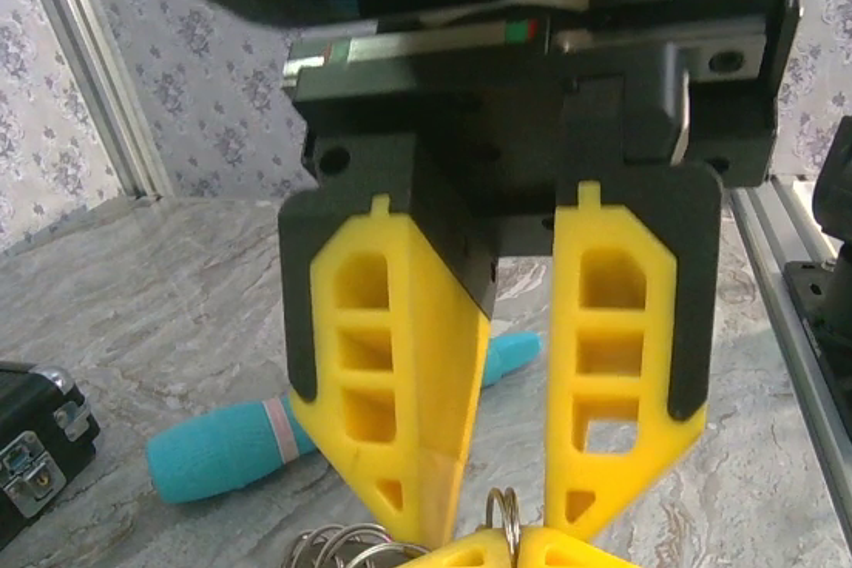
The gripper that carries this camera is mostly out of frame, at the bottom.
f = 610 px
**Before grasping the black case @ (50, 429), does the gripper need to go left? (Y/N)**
Y

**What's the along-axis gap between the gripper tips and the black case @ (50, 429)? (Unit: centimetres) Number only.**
19.5

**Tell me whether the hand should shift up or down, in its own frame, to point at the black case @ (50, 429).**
down

